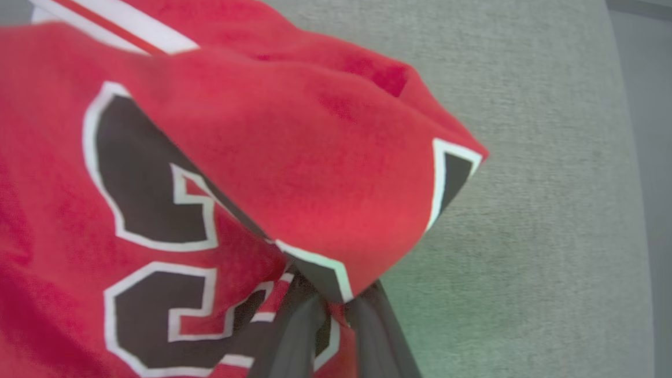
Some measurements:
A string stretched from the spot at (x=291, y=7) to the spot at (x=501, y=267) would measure 159 mm.
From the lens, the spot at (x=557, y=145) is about 150 mm away.
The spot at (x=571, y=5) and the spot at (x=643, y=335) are 196 mm apart.
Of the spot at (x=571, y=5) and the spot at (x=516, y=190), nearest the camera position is the spot at (x=516, y=190).
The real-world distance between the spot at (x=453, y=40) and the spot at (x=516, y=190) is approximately 84 mm.
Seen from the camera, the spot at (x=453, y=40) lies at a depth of 150 mm.
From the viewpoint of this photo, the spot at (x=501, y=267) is 132 mm away.
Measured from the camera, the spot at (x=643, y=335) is 140 mm away.
